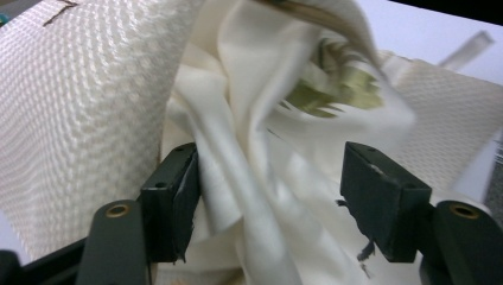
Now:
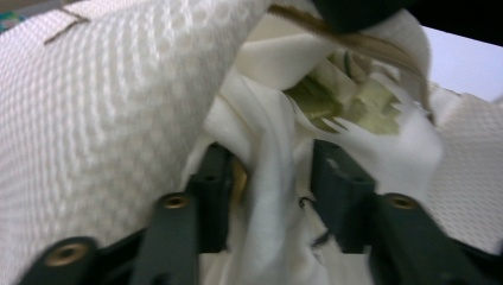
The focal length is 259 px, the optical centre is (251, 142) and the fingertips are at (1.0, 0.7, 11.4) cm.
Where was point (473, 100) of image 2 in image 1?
[422, 64]
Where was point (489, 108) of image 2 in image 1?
[434, 70]
